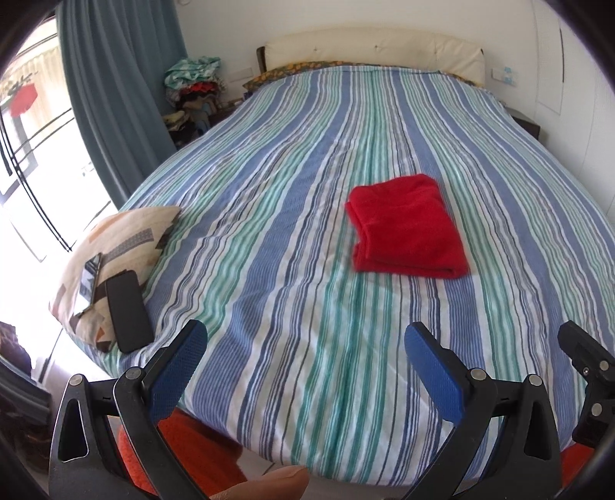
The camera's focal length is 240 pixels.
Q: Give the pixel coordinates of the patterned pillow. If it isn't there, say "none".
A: [115, 250]
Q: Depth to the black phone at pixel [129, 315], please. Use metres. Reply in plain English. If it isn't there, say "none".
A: Around 0.344 m.
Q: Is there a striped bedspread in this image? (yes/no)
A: yes
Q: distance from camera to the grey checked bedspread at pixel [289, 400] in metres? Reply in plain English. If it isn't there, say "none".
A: none
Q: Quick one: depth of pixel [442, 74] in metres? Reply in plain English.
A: 1.060 m or so.
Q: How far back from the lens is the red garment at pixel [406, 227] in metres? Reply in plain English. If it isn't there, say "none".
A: Maybe 0.387 m.
